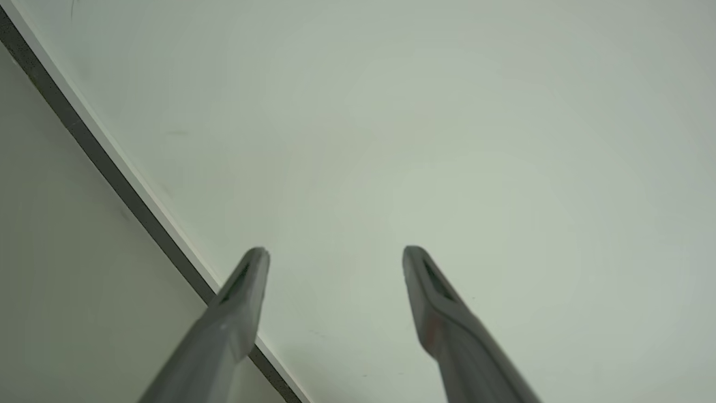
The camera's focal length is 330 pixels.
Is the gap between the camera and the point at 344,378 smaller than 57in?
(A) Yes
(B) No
A
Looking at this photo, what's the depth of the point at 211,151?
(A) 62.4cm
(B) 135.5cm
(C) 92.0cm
A
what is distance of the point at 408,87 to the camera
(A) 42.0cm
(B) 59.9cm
B
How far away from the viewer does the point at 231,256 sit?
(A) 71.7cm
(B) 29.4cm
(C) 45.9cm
A
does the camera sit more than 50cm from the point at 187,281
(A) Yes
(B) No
A
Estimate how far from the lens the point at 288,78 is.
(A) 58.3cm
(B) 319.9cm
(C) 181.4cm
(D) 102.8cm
A
